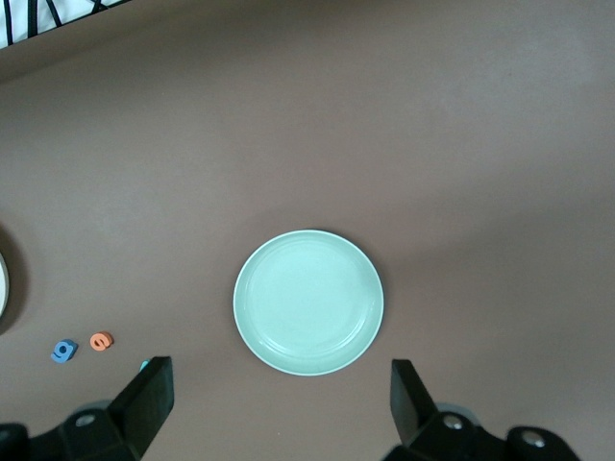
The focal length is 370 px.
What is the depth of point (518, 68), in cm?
47.7
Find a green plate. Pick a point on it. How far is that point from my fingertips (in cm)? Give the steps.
Where the fingertips would meet: at (285, 367), depth ≈ 16.4 cm
Green plate: at (308, 300), depth ≈ 51.0 cm
Forward = object depth - fingertip depth = 51.0 - 16.4 = 34.6 cm
Right of the fingertips ≈ 1.0 cm
Down from the fingertips ≈ 3.4 cm
Distance = √(forward² + right² + down²) = √(34.6² + 1.0² + 3.4²) = 34.8 cm
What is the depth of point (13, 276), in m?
0.52
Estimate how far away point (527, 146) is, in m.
0.49
